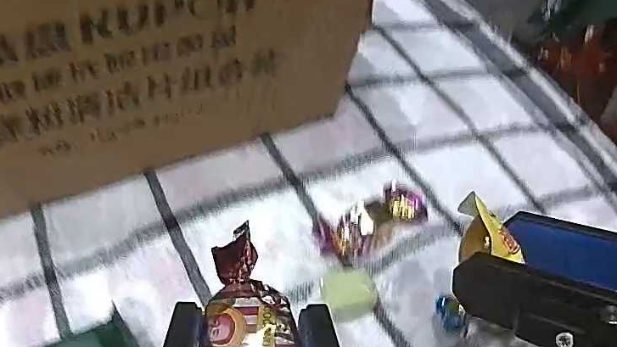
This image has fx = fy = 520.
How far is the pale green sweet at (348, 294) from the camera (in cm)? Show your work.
Actual span ≈ 2.3 cm
Opposite edges: (335, 266), (360, 317)
Span in pixels = √((360 - 335)² + (317 - 266)²) = 57 px
Depth = focal length × actual span / span in pixels = 520 × 2.3 / 57 = 21.0 cm
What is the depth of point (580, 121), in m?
0.30
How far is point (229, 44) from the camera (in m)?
0.19
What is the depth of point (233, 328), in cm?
11.4
